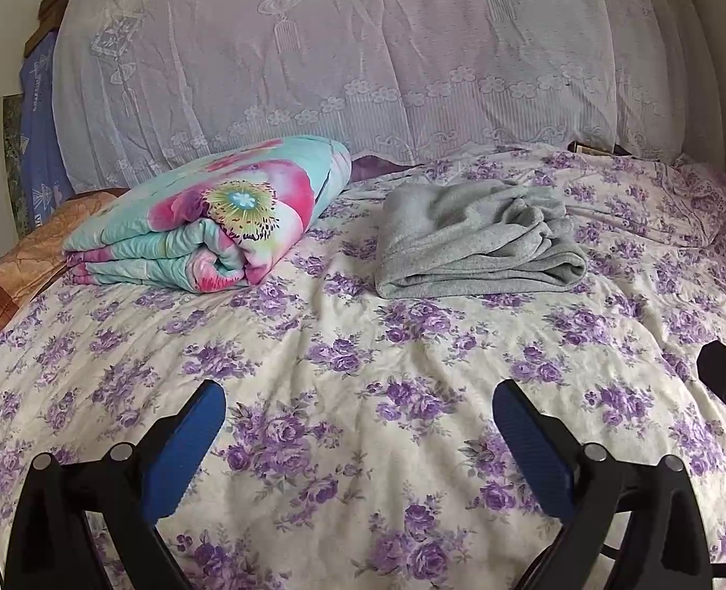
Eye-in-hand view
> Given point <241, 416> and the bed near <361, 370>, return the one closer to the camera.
Point <241, 416>.
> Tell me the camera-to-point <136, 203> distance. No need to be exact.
Approx. 39 centimetres.
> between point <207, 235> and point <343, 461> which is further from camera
Point <207, 235>.
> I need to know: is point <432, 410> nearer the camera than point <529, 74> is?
Yes.
